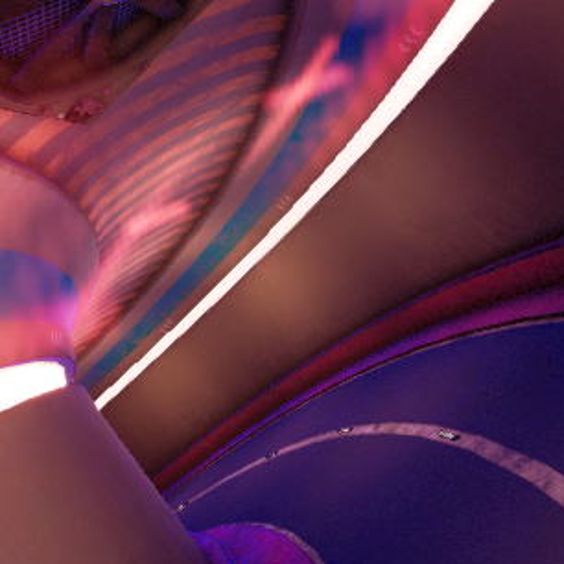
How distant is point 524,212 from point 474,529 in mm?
10742

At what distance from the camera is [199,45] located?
14461 mm

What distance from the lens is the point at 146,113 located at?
15.8m

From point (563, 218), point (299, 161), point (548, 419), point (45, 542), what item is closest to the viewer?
point (45, 542)

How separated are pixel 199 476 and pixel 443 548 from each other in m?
30.6

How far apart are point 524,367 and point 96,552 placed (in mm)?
12090

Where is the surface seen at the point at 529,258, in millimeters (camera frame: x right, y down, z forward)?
(8183, -1014, 20963)

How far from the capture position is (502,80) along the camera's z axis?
53.1 ft

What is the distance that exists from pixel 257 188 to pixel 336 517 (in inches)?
621

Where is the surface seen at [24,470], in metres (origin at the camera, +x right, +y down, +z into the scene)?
(-4.68, 3.28, 11.10)

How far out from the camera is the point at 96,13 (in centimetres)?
872

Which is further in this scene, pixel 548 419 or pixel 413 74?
pixel 413 74

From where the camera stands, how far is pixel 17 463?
11025mm

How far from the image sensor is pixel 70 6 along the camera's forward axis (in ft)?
27.5

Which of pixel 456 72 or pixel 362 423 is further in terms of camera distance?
pixel 362 423

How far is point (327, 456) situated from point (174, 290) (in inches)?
723

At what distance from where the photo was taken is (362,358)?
112 ft

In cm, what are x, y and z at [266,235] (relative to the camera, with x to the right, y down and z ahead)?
(-99, -289, 3371)

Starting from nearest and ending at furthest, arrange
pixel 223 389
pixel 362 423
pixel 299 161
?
pixel 362 423, pixel 299 161, pixel 223 389

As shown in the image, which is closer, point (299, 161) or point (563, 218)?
point (563, 218)

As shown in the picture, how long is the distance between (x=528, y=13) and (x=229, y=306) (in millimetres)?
28698

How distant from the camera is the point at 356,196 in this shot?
2722 centimetres

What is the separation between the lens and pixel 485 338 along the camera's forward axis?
22268 mm
